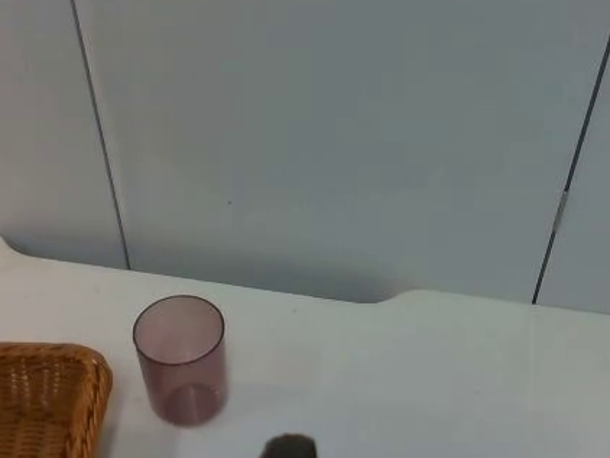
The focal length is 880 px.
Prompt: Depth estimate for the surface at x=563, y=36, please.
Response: Close to 62.5 cm.

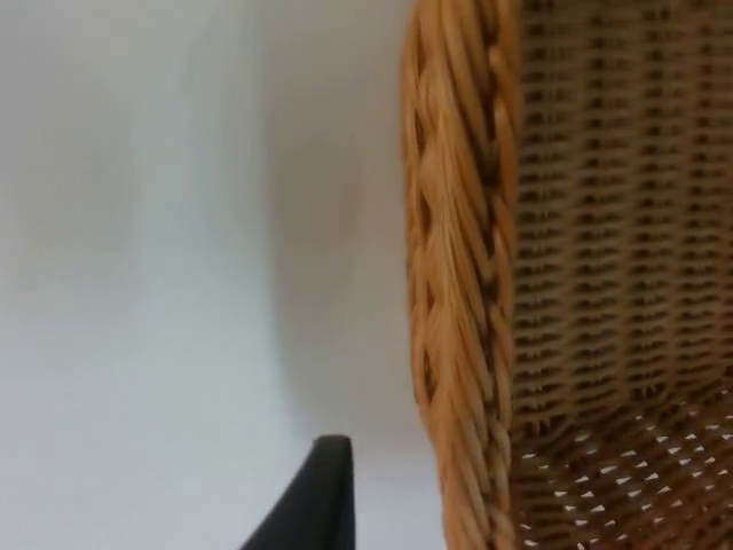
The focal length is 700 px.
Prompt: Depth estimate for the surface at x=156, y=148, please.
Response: Close to 17.0 cm.

